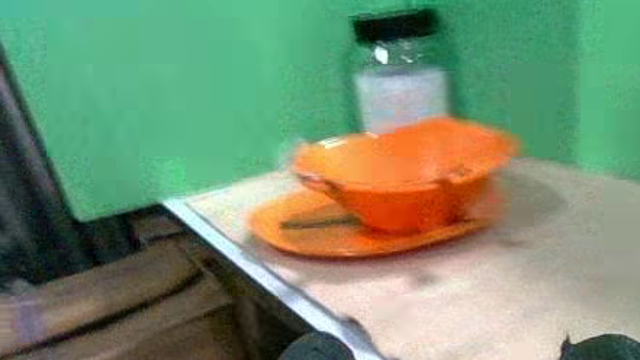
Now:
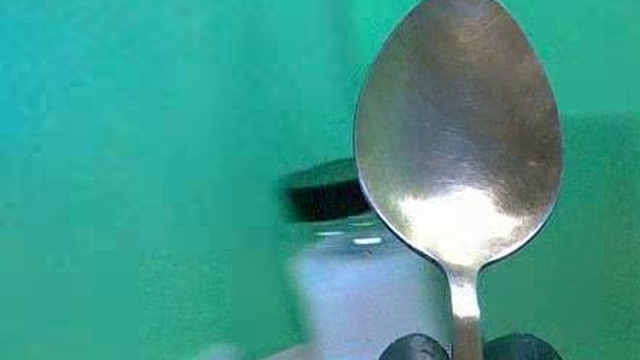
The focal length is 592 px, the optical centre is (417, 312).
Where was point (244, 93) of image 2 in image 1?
out of view
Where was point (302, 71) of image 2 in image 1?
out of view
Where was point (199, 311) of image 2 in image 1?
[287, 110]
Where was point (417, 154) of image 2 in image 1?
out of view
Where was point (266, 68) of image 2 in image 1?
out of view
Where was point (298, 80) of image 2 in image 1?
out of view
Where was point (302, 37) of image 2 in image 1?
out of view
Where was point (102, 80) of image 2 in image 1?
out of view
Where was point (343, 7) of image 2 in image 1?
out of view
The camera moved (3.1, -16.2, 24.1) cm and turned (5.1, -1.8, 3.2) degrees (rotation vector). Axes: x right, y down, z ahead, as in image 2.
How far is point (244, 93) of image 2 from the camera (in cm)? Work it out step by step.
In image 1: out of view, so can't triangulate
Depth by eye ≈ 44.3 cm
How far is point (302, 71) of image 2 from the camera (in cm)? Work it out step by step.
In image 1: out of view, so can't triangulate
Depth by eye ≈ 45.5 cm
